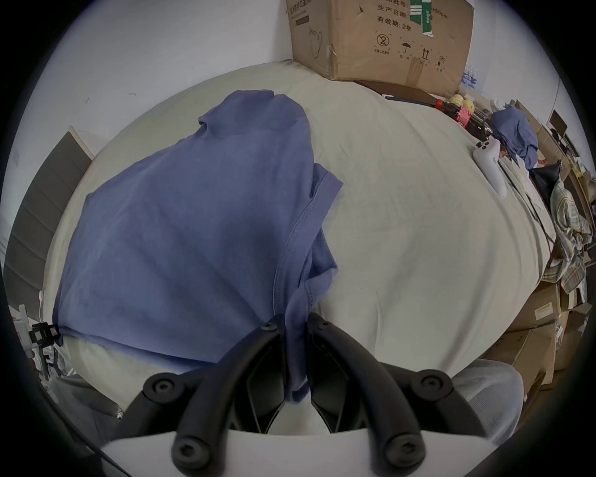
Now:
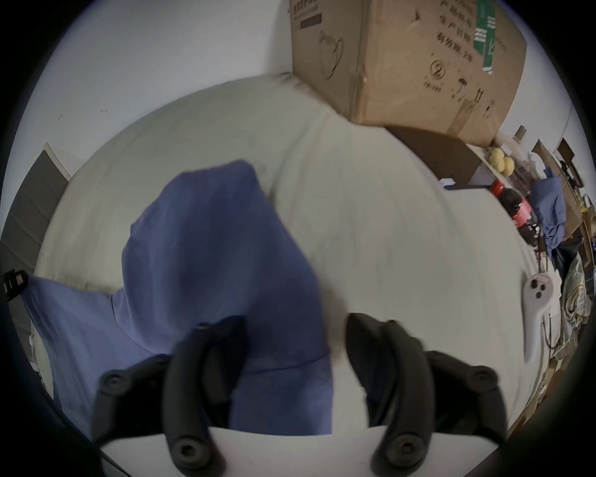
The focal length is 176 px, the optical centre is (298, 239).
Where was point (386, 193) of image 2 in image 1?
[342, 95]
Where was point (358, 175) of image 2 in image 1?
[328, 92]
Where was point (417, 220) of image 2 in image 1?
[359, 101]
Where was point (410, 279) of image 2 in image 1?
[352, 112]
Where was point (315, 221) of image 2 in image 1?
[305, 101]
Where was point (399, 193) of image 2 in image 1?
[350, 96]
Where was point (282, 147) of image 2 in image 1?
[289, 87]
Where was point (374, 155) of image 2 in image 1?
[339, 87]
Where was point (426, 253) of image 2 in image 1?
[363, 108]
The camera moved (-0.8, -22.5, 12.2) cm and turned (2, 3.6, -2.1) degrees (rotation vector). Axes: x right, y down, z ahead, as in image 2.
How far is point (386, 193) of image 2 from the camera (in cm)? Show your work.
In image 1: (342, 95)
Lens distortion: too large to triangulate
Depth: about 15.9 cm
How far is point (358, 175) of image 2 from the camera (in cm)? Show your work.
In image 1: (328, 92)
Lens distortion: too large to triangulate
Depth: about 17.1 cm
